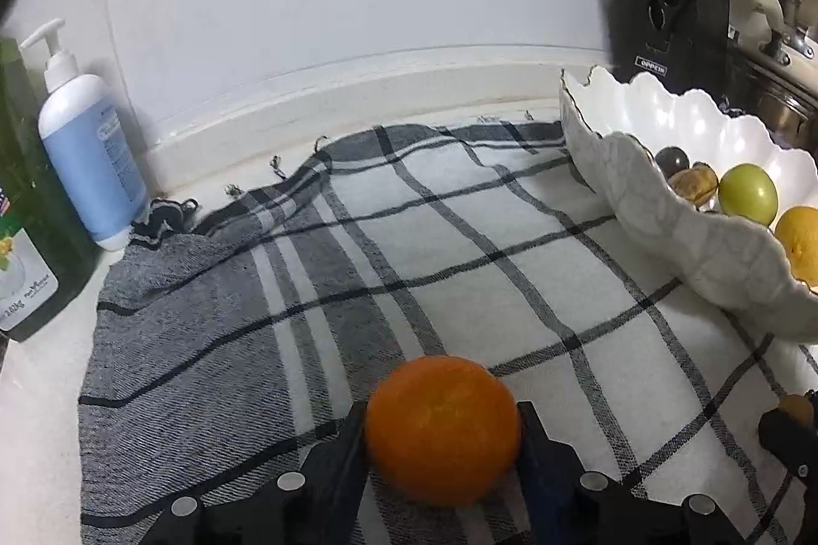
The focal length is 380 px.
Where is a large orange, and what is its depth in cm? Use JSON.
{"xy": [440, 422], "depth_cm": 8.9}
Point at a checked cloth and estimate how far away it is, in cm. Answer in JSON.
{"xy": [244, 328], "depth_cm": 15.7}
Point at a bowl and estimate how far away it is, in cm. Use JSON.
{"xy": [613, 122], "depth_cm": 24.3}
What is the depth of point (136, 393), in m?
0.130
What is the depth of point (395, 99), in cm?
29.8
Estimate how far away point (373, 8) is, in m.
0.236
